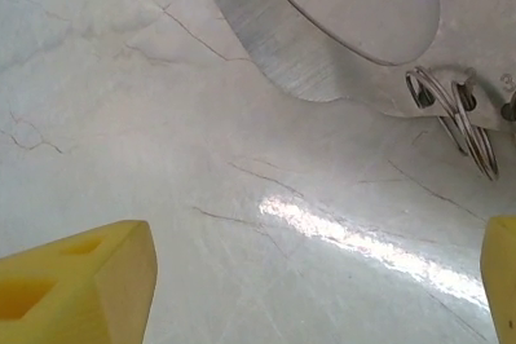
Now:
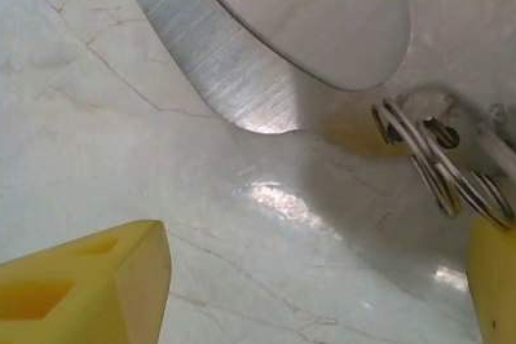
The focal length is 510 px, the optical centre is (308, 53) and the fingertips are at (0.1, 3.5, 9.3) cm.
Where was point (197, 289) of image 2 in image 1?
[254, 212]
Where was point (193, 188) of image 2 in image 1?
[253, 125]
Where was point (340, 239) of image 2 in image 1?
[381, 157]
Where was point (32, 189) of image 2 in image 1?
[106, 138]
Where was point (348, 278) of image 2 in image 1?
[388, 190]
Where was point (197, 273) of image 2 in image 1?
[255, 198]
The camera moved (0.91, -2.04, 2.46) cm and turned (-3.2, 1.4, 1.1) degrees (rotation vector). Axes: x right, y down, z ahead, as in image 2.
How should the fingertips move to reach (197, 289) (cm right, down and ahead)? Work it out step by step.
Match in image 1: (254, 212)
Lens distortion: small
Without the rotation = (254, 212) rotated by (3.2, -1.4, -1.1) degrees = (245, 183)
Shift in y = 183 - 289 = -106 px
Pixels from centre = 183 - 53 = 130 px
Depth = (focal length * move down - pixels from centre * move ahead) / shift = (510 * (-2.04) - 130 * 2.46) / (-106) = (-1040.4 - 319.8) / (-106) = -1360.2 / (-106) = 12.8 cm
Right of the camera = (x - centre x) * depth / focal length = (197 - 308) * 12.8 / 510 = -2.8 cm
Down from the camera = (y - centre y) * depth / focal length = (289 - 53) * 12.8 / 510 = 5.9 cm
Offset = (right, down, depth) - fingertips = (-2.8, 5.9, 12.8) - (0.1, 3.5, 9.3) = (-2.9, 2.4, 3.5) cm
Between the fingers? no
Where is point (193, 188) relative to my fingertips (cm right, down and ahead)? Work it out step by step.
Match in image 1: (253, 125)
Lens distortion: small
Without the rotation = (253, 125) rotated by (3.2, -1.4, -1.1) degrees = (242, 97)
Shift in y = 97 - 188 = -91 px
Pixels from centre = 97 - 53 = 44 px
Depth = (focal length * move down - pixels from centre * move ahead) / shift = (510 * (-2.04) - 44 * 2.46) / (-91) = (-1040.4 - 108.24) / (-91) = -1148.64 / (-91) = 12.6 cm
Right of the camera = (x - centre x) * depth / focal length = (193 - 308) * 12.6 / 510 = -2.8 cm
Down from the camera = (y - centre y) * depth / focal length = (188 - 53) * 12.6 / 510 = 3.3 cm
Offset = (right, down, depth) - fingertips = (-2.8, 3.3, 12.6) - (0.1, 3.5, 9.3) = (-2.9, -0.2, 3.3) cm
Between the fingers? no
